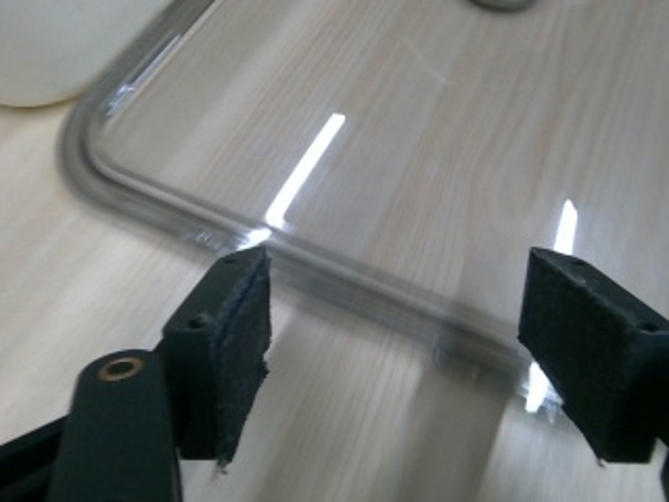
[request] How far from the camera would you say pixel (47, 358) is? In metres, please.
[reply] The camera is 0.11 m from pixel (47, 358).
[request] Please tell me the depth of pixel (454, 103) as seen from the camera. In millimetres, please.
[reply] Somewhere near 149 mm.
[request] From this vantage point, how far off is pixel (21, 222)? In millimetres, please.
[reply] About 130 mm from the camera.
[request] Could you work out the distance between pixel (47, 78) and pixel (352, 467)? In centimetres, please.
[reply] It's about 15 cm.
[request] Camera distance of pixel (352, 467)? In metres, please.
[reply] The camera is 0.10 m from pixel (352, 467).
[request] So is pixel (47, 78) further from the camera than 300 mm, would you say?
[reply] No
